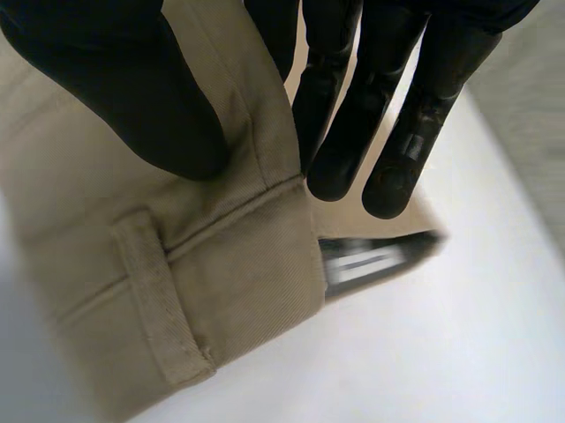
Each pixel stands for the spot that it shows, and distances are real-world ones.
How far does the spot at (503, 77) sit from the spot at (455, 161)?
They're about 23.5 centimetres apart.

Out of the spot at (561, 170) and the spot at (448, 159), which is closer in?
Looks like the spot at (448, 159).

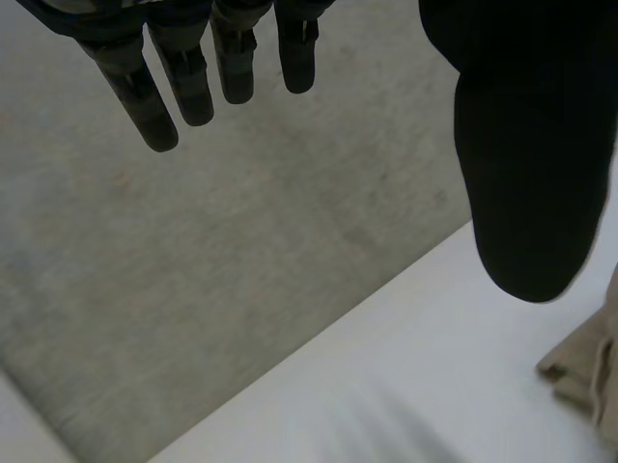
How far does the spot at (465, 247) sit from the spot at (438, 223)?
They're about 10.5 centimetres apart.

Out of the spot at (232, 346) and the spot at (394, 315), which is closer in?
Looks like the spot at (394, 315).

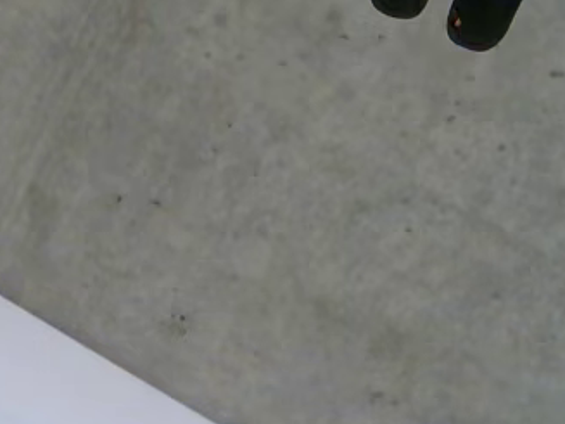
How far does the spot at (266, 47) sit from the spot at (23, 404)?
They're about 37.9 centimetres apart.

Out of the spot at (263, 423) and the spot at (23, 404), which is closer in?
Looks like the spot at (23, 404).

